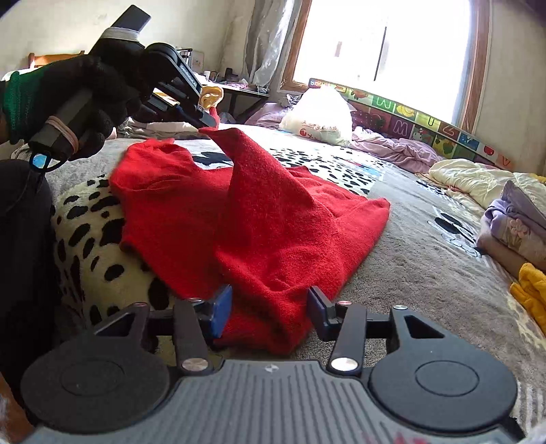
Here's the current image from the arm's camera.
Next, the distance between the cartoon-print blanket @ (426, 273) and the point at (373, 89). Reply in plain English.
Around 6.0 feet.
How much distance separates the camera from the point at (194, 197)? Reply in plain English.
0.9 feet, roughly.
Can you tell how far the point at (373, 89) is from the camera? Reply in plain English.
5.2 feet or so.
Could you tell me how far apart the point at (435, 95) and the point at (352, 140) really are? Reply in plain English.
Close to 2.9 feet.
